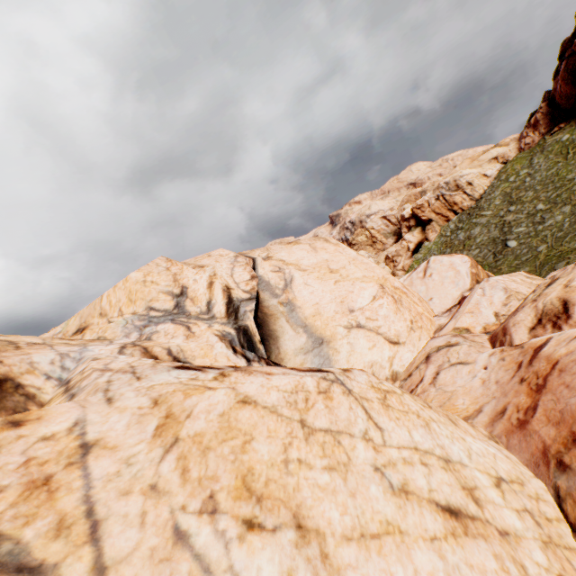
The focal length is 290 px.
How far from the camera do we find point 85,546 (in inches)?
97.7

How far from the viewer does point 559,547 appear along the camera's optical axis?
4.14m

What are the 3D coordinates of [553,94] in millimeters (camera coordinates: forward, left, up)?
(39469, -36324, 26580)

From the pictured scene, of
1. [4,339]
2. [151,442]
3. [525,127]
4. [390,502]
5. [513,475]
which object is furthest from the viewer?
[525,127]

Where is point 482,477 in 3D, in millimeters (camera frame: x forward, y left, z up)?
(4867, -3293, -3202)

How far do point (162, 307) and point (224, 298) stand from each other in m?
1.92

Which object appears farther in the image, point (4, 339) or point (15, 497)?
point (4, 339)

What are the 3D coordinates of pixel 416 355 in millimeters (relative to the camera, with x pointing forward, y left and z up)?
(10961, -4881, -2586)

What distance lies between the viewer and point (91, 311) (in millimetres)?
9570

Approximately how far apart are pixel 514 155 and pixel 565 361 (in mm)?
51769

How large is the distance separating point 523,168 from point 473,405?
4526 cm

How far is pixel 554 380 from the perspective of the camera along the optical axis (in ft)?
19.2

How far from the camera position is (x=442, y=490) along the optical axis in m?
4.39

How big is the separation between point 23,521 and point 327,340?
9415mm

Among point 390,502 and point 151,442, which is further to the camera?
point 390,502

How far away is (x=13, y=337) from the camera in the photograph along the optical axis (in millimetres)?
6332

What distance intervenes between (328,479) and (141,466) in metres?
2.41

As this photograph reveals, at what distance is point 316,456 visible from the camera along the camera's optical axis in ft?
13.8

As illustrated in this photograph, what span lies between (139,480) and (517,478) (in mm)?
6023

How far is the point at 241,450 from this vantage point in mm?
3881

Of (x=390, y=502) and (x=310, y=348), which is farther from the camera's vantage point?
(x=310, y=348)

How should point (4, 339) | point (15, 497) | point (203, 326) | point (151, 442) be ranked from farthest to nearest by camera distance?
point (203, 326), point (4, 339), point (151, 442), point (15, 497)

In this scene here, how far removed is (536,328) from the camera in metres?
7.75
